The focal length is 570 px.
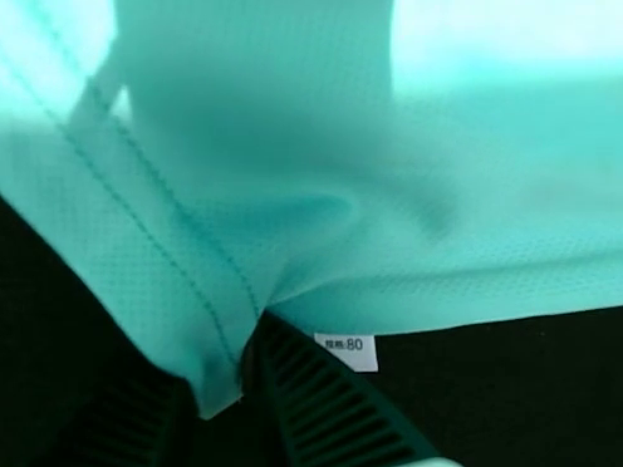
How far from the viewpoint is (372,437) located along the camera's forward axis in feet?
0.286

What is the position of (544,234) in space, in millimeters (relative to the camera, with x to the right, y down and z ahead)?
(52, 0, 130)

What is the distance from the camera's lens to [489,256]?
130 mm

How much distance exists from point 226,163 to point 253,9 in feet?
0.094

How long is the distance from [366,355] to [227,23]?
0.086 metres

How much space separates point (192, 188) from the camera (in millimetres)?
111

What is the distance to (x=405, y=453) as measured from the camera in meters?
0.085

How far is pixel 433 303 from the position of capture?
0.134 meters

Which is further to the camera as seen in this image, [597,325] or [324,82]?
[597,325]

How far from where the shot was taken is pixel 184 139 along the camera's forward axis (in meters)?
0.106

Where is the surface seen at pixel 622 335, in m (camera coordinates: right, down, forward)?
(0.087, 0.029, 0.162)

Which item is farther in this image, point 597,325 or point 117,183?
point 597,325

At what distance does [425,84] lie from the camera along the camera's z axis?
0.108m

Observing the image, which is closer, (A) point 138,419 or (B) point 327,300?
(A) point 138,419

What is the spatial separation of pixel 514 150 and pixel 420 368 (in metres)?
0.066

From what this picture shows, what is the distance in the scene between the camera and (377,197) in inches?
4.65

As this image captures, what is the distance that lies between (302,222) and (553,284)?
2.52 inches
